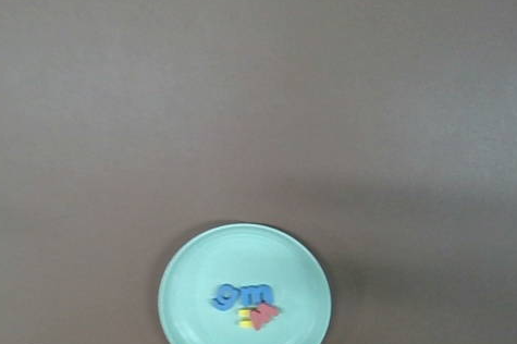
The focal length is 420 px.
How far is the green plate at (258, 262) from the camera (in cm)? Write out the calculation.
Actual span ≈ 19.9 cm
Edge pixels: (159, 303), (330, 303)
Span in pixels = 330 - 159 = 171 px
Depth = focal length * actual span / span in pixels = 420 * 19.9 / 171 = 48.9 cm
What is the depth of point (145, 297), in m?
0.528
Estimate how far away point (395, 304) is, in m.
0.502
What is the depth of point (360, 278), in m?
0.500
